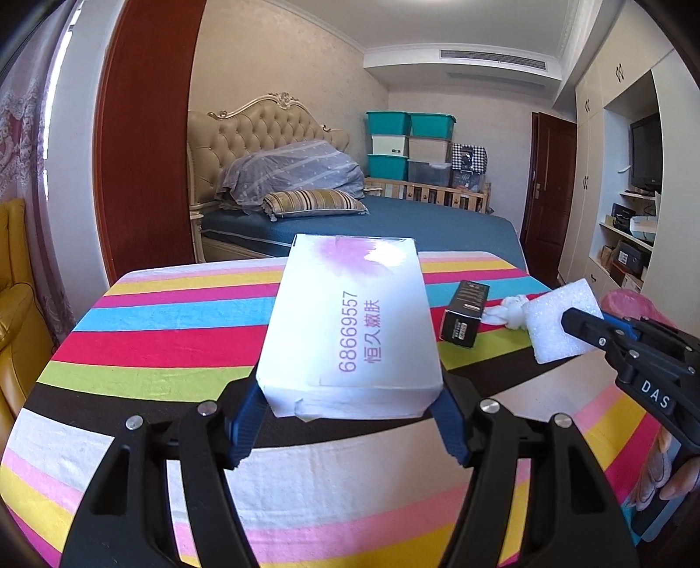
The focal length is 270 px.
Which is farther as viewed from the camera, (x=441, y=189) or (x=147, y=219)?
(x=441, y=189)

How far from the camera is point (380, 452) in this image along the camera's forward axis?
0.159 metres

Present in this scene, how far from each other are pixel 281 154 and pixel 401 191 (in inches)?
82.39

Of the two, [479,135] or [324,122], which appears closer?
[324,122]

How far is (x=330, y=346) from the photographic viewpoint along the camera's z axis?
0.094 m

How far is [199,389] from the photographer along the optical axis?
0.195 metres

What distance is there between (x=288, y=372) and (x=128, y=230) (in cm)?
68.9

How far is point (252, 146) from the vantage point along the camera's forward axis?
73.89 inches

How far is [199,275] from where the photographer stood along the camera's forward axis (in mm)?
401

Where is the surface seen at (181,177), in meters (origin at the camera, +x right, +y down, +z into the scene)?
(-0.452, -0.297, 0.577)

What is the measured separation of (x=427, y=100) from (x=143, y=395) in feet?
15.331

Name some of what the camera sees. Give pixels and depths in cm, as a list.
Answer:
- small black box [463,319]: 25.3 cm
- striped table [166,332]: 25.9 cm
- crumpled white scrap [510,310]: 28.8 cm
- white box [350,323]: 10.1 cm

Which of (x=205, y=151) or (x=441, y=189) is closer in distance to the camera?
(x=205, y=151)

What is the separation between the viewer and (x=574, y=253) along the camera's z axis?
1902mm

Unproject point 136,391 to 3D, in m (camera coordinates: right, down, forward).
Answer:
(-0.196, 0.095, 0.176)

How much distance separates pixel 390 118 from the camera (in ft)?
10.094

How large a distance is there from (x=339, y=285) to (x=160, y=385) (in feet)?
0.676

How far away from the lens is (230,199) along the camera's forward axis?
161.4 cm
